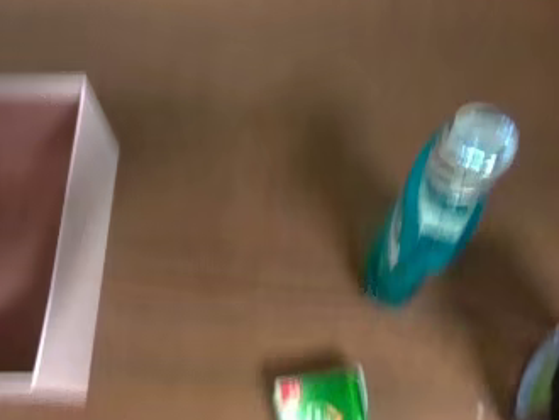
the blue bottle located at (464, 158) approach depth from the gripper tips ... 15.2 cm
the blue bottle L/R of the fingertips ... right
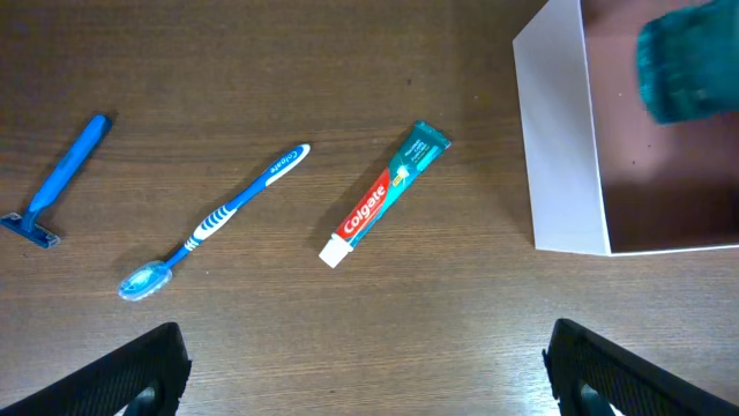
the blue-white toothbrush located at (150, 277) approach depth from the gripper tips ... 16.4 cm
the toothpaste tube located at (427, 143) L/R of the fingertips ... right
